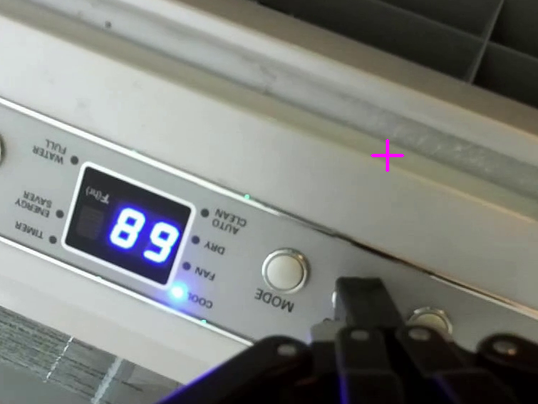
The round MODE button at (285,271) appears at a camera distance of 17.6 centimetres.
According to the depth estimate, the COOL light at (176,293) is 18.5 centimetres from the camera.
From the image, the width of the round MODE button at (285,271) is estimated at 1.5 centimetres.
